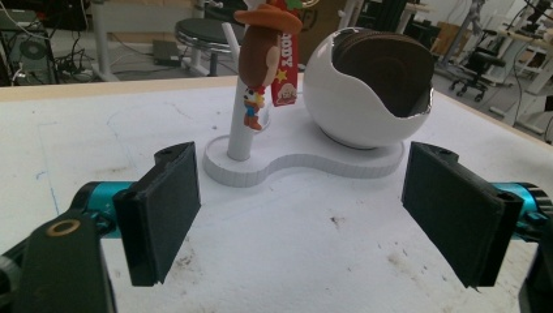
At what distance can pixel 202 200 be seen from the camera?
0.687 feet

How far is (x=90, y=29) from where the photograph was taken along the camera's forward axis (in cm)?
209.3

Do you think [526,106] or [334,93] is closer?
[334,93]

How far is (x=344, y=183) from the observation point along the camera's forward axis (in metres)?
0.271

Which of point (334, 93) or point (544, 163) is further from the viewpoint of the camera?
point (544, 163)

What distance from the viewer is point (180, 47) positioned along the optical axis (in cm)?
211.6

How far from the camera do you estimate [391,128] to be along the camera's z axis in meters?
0.257

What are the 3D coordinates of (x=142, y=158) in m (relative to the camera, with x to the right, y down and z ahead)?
(-0.109, 0.002, 0.232)

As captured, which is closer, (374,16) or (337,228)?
(337,228)

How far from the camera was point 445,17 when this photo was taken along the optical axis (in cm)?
376.3

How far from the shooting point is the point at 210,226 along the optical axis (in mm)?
190

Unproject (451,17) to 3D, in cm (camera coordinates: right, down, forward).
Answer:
(237.3, -185.5, 376.2)

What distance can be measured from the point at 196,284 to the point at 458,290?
0.584ft

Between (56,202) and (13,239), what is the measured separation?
0.032m

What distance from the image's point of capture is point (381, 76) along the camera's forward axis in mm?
272

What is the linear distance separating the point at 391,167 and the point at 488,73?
4294 millimetres

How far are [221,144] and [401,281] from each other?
0.176 metres

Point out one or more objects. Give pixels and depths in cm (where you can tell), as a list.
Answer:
- red tag (286, 59)
- white stand (307, 162): 27.5 cm
- upright post (240, 131)
